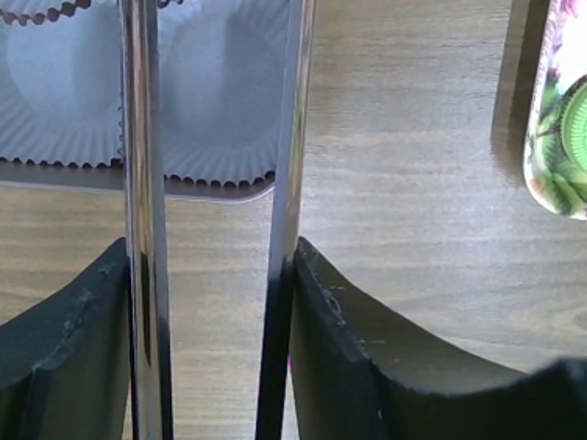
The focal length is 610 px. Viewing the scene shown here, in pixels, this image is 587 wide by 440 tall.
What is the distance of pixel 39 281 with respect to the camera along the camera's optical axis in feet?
0.871

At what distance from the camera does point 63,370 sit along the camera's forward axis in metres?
0.076

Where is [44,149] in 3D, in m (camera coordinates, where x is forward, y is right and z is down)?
(0.215, -0.092, -0.026)

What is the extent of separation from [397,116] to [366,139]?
0.015 meters

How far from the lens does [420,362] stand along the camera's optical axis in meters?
0.079

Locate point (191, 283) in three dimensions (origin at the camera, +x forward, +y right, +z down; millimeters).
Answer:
(269, -46, 28)

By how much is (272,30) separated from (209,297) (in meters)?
0.119

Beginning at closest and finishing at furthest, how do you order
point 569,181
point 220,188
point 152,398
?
point 152,398, point 220,188, point 569,181

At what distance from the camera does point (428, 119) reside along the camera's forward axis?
0.809 ft

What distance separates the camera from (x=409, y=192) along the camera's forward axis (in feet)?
0.845

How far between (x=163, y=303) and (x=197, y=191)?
82mm

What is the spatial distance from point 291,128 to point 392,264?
0.157 metres

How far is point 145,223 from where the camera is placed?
0.127 m

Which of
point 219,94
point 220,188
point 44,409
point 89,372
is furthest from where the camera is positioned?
point 219,94

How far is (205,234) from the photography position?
10.26 inches

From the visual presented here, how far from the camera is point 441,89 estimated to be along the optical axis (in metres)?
0.243

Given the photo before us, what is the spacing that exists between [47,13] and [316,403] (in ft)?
0.530

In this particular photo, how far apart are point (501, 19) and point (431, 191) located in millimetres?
71

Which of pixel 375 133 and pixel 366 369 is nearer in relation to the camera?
pixel 366 369

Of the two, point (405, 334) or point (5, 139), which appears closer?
point (405, 334)

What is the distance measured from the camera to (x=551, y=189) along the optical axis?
248 mm

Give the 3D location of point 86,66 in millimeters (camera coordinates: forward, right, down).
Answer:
(211, -75, -56)

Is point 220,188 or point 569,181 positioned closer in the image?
point 220,188
